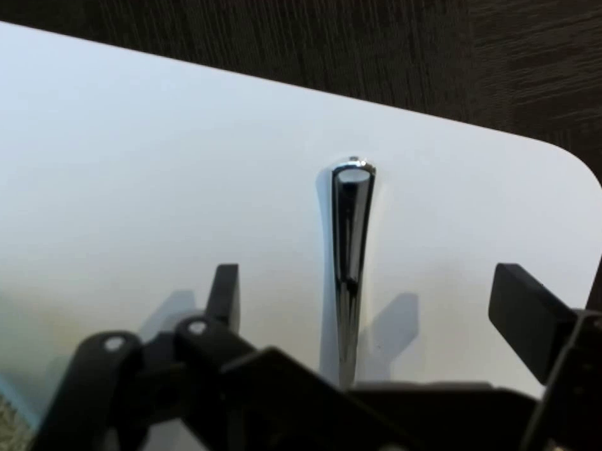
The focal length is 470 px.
### From where this photo was taken, how far away is the spot at pixel (x=206, y=234)?
177 mm

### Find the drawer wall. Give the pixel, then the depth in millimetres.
I can't spot any drawer wall.

### How far away from the viewer does the metal utensil sit?
181 mm

